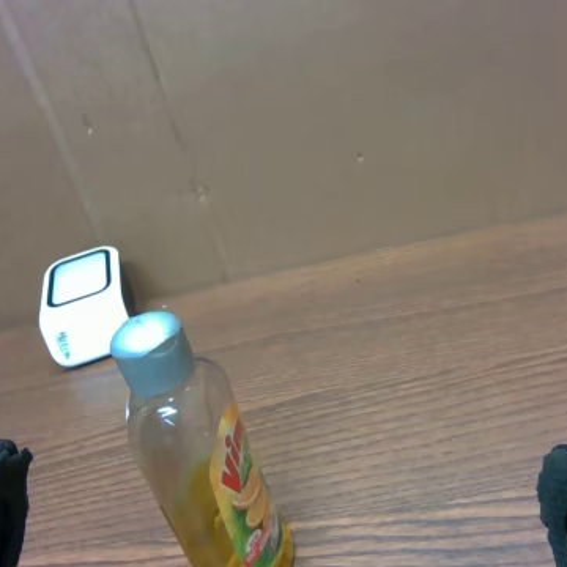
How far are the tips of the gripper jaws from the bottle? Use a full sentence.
The bottle is located 13.8 centimeters from the end effector's fingertips.
